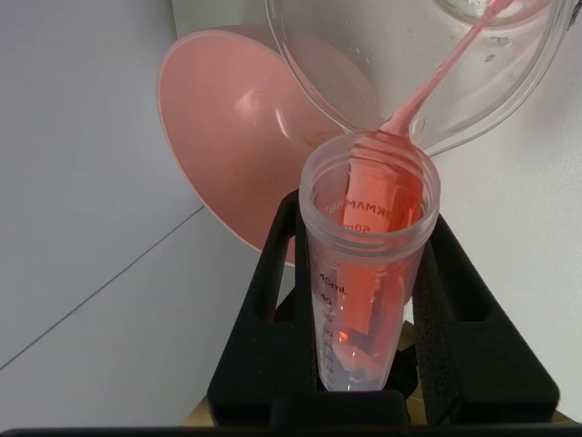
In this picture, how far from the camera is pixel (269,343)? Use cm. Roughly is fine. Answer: 7 centimeters
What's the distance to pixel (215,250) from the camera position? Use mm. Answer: 523 millimeters
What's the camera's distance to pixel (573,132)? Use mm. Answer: 182 millimeters
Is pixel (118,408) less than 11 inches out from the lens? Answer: no
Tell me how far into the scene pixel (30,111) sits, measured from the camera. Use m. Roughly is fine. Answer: 0.25 meters
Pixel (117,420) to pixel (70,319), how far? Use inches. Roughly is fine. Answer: 9 inches
